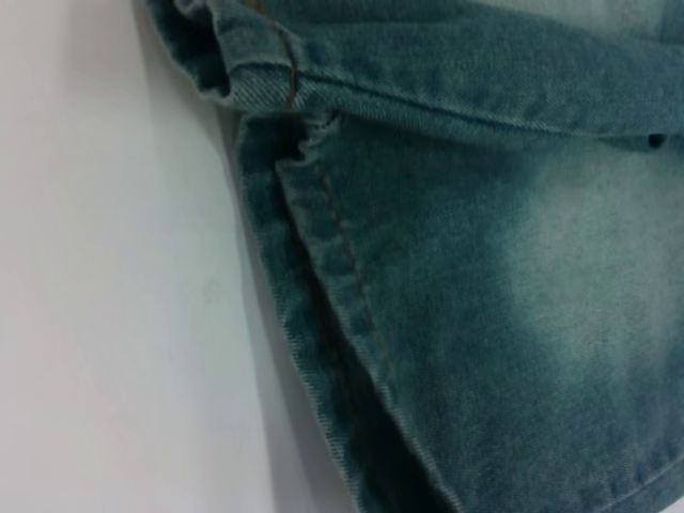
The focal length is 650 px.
Q: what is distance of the stitched hem seen at (322, 204) to the camera
A: 17.9cm
Q: what is distance of the point at (130, 492) to the camera
A: 14.8cm
Q: what is distance of the point at (243, 20) to the camera
A: 14.3cm
Q: what is distance of the point at (133, 72) to the camera
A: 15.8cm
Q: what is distance of the point at (47, 199) to the camera
A: 14.4cm
